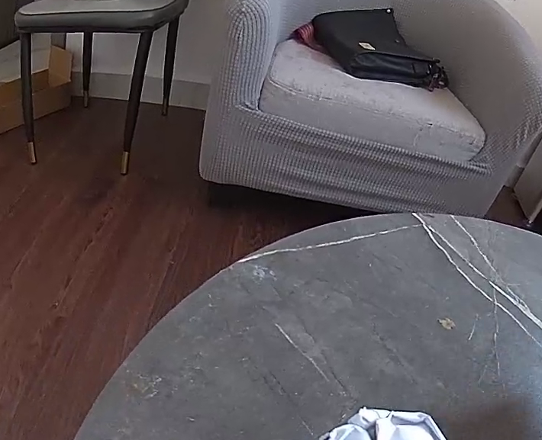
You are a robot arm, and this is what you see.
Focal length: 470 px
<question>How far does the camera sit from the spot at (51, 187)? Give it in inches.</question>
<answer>about 44.8 inches</answer>
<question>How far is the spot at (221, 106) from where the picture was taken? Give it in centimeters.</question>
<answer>about 93.5 centimeters</answer>
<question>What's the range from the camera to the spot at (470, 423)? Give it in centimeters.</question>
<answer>about 16.2 centimeters</answer>
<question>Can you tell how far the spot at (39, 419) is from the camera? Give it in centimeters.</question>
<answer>about 64.4 centimeters</answer>
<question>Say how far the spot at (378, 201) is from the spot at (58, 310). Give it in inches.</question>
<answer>about 27.9 inches</answer>
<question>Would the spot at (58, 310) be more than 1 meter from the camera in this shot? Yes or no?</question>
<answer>no</answer>
